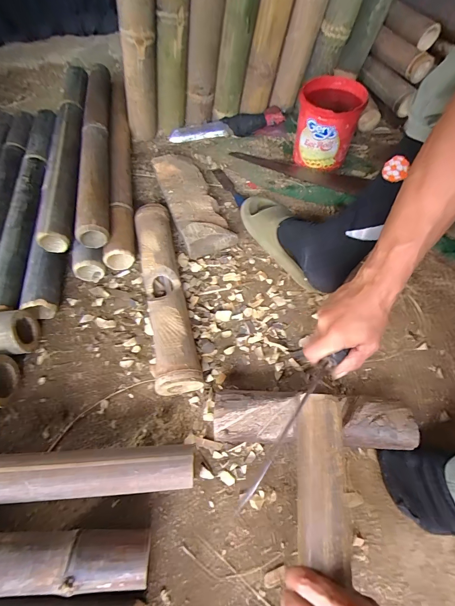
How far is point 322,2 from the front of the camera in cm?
72.3

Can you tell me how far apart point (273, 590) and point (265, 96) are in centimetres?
103.3

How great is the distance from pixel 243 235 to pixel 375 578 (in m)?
0.59

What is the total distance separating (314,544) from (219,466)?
169mm

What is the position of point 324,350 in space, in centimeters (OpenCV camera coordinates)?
(12.0, 5.9, 38.3)

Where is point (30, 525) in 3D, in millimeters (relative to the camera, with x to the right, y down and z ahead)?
(-267, 302, 423)

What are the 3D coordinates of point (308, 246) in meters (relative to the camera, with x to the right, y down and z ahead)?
(0.137, -0.097, 0.532)

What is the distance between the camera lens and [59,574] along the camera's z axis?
34.1cm

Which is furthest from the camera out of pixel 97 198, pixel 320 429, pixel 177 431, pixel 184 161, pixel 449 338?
pixel 184 161

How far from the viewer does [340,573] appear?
1.002 feet

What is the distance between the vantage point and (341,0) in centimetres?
71.6

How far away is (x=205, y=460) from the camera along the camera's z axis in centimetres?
46.0

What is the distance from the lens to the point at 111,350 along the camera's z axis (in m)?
0.56

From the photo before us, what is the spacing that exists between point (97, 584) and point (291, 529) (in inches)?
9.40

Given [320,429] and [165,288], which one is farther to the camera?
[165,288]

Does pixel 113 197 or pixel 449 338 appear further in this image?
pixel 113 197

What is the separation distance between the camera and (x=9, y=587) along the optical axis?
33.4 cm

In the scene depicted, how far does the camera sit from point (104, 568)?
351 mm

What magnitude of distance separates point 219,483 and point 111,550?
5.96 inches

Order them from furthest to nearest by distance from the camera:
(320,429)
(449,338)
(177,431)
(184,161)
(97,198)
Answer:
1. (184,161)
2. (97,198)
3. (449,338)
4. (177,431)
5. (320,429)

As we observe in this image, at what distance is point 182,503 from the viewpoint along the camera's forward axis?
0.43 m

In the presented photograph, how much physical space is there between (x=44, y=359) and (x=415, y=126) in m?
0.68
